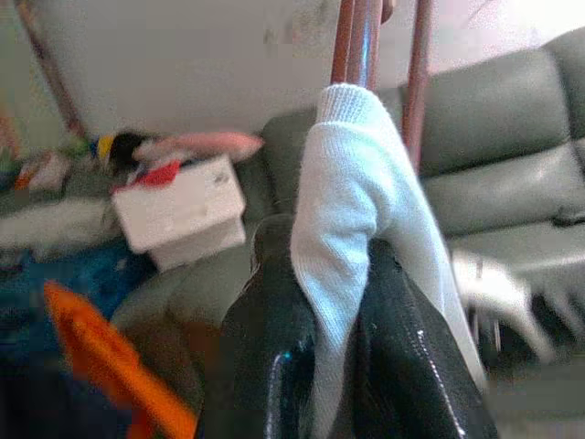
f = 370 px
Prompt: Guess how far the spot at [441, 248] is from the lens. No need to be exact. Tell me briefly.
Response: 85 millimetres.

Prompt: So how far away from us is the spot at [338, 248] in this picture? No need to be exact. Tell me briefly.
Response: Looks like 63 millimetres.

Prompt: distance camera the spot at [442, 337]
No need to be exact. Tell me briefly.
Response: Estimated at 60 millimetres.

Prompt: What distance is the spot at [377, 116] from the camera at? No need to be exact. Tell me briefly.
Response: 71 millimetres.

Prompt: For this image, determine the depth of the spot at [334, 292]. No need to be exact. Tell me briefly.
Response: Around 62 millimetres.

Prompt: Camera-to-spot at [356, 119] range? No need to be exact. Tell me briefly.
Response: 70 millimetres, roughly.

